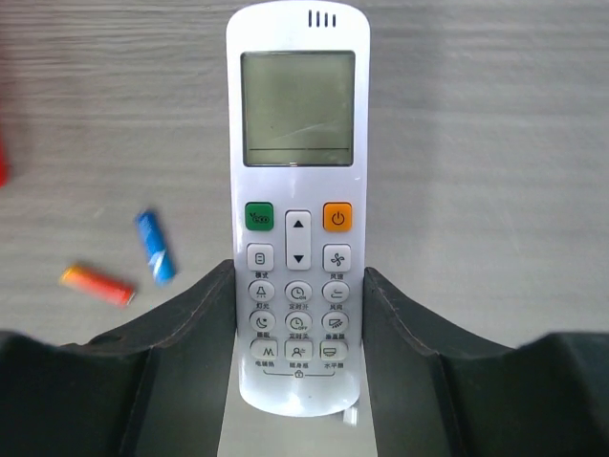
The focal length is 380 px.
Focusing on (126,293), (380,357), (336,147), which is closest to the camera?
(380,357)

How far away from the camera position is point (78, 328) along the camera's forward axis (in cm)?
24.3

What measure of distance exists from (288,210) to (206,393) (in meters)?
0.060

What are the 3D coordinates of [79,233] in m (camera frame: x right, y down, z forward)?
(-0.140, 0.003, 0.232)

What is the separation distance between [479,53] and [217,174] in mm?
160

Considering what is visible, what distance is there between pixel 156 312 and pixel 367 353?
0.213 feet

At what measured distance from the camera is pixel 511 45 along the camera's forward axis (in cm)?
19.8

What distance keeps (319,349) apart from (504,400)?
0.093m

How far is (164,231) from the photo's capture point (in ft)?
0.749

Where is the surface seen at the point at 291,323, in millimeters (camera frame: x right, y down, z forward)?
(-5, 33, 131)

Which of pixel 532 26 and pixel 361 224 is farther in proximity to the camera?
pixel 532 26

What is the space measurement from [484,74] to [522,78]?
2.1 cm

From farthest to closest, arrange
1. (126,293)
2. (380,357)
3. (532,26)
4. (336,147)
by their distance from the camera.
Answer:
(126,293), (532,26), (336,147), (380,357)

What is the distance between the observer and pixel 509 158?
20.8 cm

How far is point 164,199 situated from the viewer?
0.225 m

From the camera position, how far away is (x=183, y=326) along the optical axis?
84mm

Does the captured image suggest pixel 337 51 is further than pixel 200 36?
No

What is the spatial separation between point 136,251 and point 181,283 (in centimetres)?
3.4

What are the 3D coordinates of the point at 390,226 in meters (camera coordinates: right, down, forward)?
(0.050, -0.001, 0.219)

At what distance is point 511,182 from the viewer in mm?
210

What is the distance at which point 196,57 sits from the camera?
0.690 ft

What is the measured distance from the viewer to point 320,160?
0.400ft

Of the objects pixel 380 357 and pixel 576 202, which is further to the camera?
pixel 576 202
